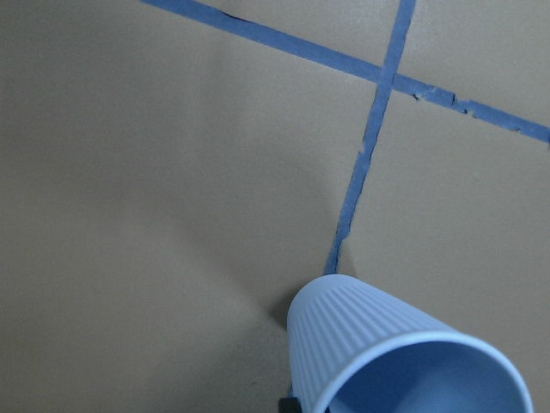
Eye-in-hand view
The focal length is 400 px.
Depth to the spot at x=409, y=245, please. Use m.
0.26m
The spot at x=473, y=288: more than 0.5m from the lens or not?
no
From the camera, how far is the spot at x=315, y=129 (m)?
0.24m
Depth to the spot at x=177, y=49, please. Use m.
0.22m
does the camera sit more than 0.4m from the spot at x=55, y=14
no
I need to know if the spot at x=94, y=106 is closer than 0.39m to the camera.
yes
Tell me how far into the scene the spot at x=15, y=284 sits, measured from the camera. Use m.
0.22m
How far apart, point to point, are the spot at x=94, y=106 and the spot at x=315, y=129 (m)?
0.12m
